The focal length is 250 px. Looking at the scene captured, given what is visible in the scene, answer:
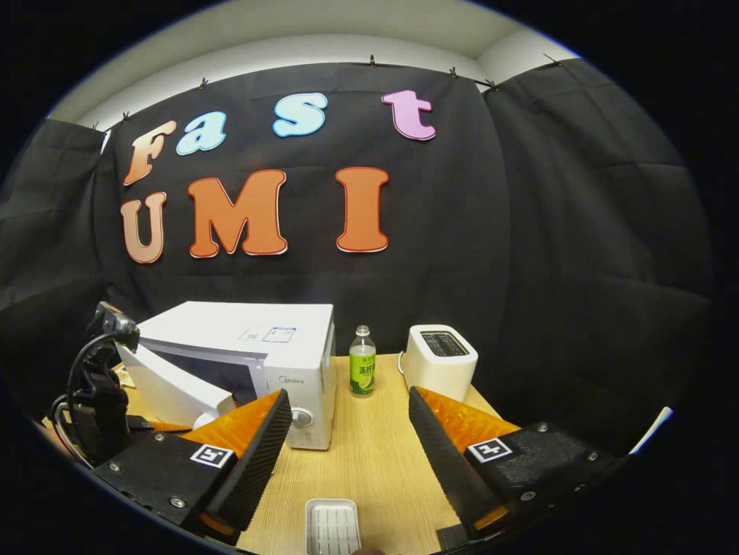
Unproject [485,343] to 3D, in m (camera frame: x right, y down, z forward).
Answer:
(0.457, 0.283, 0.850)

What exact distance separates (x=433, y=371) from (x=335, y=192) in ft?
2.03

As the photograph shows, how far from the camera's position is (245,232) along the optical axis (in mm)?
689

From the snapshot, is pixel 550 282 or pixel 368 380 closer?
pixel 368 380

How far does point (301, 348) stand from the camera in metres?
0.33

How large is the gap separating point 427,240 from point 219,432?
77.1 cm

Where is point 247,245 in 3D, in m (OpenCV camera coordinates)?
(-0.381, -0.117, 0.698)

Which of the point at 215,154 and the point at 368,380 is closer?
the point at 368,380

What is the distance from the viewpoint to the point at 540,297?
65.5 centimetres

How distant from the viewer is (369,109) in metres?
0.67

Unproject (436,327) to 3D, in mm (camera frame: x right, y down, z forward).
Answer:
(174, 143, 605)

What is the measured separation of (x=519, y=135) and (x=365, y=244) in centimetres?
78.2

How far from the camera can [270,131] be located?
64.0cm

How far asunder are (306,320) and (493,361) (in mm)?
800

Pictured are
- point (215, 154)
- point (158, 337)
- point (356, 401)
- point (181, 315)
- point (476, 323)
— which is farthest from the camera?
point (476, 323)

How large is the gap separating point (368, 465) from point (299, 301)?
22.78 inches

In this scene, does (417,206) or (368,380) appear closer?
(368,380)

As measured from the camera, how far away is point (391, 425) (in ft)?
1.41

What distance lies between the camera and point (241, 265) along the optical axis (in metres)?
0.71

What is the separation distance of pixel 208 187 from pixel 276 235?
319 mm

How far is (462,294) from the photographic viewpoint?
0.81 meters

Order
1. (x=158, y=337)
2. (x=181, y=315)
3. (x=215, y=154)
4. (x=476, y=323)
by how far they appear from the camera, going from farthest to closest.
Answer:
(x=476, y=323) → (x=215, y=154) → (x=181, y=315) → (x=158, y=337)

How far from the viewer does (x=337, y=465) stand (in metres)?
0.31
